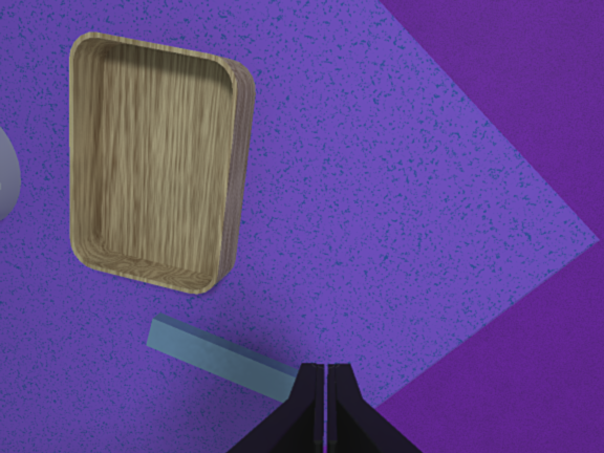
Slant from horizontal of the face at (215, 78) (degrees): 0 deg
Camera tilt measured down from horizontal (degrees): 70 deg
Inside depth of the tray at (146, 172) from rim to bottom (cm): 2.7 cm
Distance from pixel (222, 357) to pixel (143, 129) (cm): 16.3 cm
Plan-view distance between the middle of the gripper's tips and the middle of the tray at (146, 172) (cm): 14.2 cm
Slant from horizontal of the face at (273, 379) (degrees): 0 deg
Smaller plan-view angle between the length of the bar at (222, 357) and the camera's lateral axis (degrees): 19 deg
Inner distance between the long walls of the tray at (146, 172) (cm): 9.6 cm
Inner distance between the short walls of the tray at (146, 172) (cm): 13.8 cm
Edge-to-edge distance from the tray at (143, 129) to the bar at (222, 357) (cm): 3.7 cm
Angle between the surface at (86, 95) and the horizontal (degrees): 90 deg
